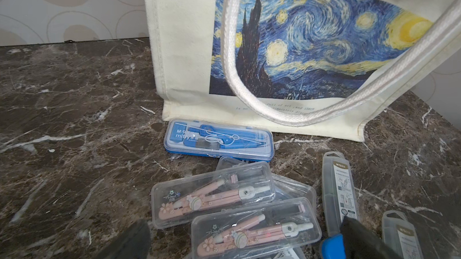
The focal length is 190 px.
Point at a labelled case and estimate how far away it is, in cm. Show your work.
Location: (185, 198)
Edge pixels: (152, 207), (271, 178)
Apparent span = sqrt((271 - 152)^2 + (207 - 178)^2) = 122 px
Actual span: about 13.7 cm
Depth = focal length * actual span / apparent span = 190 * 13.7 / 122 = 21.3 cm
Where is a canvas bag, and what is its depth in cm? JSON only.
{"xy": [345, 10], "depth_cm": 19.9}
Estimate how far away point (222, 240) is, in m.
0.19
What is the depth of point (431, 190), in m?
0.33
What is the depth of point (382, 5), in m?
0.19
